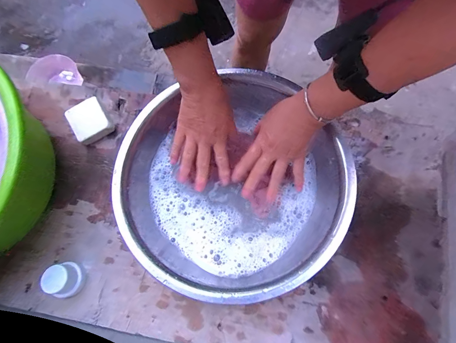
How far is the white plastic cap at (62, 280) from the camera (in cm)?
46.9
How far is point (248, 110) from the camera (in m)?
0.400
